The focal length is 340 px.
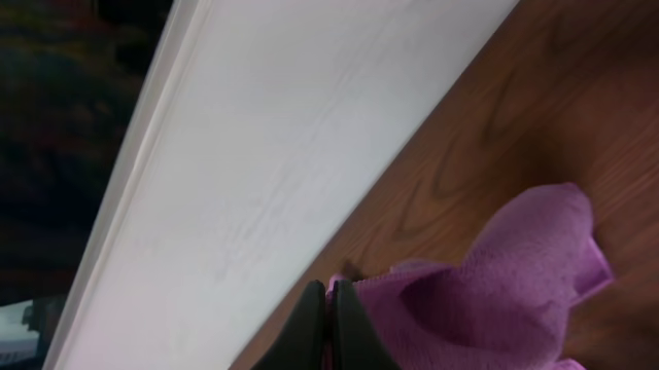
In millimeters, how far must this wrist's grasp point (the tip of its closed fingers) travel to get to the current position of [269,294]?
698

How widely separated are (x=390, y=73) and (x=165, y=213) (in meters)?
0.40

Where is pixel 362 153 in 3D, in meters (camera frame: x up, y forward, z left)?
(0.051, 0.573, -0.062)

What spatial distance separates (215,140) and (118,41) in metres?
1.88

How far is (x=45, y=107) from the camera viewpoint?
64.76 inches

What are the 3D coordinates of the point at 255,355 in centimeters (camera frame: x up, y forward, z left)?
(-41.7, 80.7, 17.1)

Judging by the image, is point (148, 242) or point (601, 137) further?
point (148, 242)

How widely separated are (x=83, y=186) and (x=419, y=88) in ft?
5.36

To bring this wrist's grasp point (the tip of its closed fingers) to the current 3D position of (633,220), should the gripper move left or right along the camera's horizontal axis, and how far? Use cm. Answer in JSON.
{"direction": "right", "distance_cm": 31.1}

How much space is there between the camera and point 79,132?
1.68 metres

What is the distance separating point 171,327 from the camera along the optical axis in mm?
707

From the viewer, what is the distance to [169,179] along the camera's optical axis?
481 mm

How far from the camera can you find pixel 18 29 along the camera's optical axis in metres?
1.69

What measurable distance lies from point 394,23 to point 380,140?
0.609 feet

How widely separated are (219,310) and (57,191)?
1238 mm

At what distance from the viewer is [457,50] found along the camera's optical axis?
0.51 metres

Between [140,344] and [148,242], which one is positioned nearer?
[148,242]

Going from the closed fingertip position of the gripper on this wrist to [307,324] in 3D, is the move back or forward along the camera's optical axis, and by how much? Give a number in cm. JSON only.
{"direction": "back", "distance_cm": 2.8}

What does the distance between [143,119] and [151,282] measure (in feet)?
1.07

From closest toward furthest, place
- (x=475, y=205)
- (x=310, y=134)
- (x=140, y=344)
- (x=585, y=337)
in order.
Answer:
1. (x=585, y=337)
2. (x=475, y=205)
3. (x=310, y=134)
4. (x=140, y=344)

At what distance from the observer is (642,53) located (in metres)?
0.35

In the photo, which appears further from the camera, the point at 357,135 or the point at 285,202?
the point at 285,202

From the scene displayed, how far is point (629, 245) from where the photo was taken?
0.33 meters

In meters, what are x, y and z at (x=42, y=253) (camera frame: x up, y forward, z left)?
(-0.271, 1.280, 1.099)

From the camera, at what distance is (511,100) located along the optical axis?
0.45 meters

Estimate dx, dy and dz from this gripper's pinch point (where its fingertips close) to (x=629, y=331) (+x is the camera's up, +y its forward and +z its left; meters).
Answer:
(-0.110, 0.228, -0.296)

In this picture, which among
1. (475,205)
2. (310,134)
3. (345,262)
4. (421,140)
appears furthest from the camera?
(345,262)
